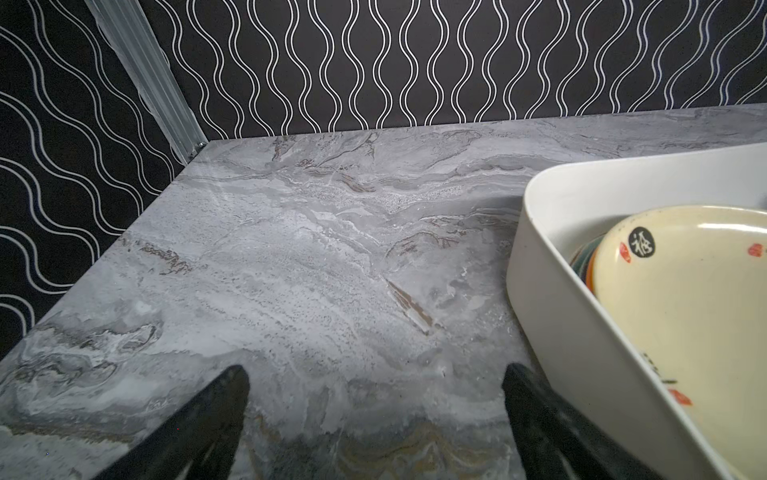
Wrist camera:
Query: What's the fingertip-to-target distance if the target is the yellow plate near (684, 299)? In centimetres, please.
Result: About 21.1 centimeters.
